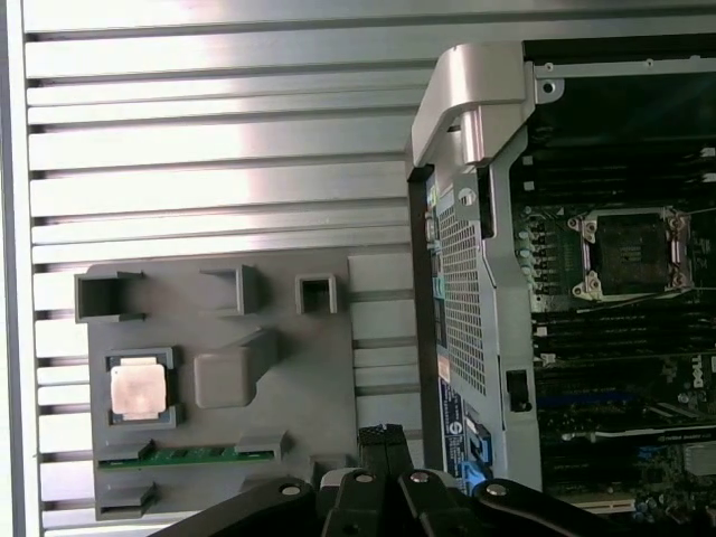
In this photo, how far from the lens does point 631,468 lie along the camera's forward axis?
35.6cm

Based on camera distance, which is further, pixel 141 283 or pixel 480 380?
pixel 141 283

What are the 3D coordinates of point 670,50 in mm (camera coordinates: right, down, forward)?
(153, -108, 213)

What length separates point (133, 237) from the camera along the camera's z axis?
37.7 cm

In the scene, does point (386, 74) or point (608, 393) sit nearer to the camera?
point (608, 393)

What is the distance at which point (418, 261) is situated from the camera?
36.1 cm

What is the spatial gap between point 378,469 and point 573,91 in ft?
0.69

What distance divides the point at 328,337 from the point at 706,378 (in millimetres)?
314

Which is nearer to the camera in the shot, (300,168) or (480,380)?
(480,380)

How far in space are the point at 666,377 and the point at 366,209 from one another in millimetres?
284

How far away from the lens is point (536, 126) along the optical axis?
314 millimetres

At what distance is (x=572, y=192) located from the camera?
361 millimetres

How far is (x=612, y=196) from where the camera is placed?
362 millimetres

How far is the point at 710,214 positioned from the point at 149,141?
47.7 centimetres

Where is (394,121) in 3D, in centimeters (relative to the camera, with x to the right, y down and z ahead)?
(3.3, -13.1, 38.3)

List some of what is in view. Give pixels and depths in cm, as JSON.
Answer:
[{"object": "thin green strip", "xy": [184, 457], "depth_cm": 34.7}]

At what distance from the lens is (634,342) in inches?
14.15

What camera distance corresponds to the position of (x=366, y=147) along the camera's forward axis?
1.253 feet
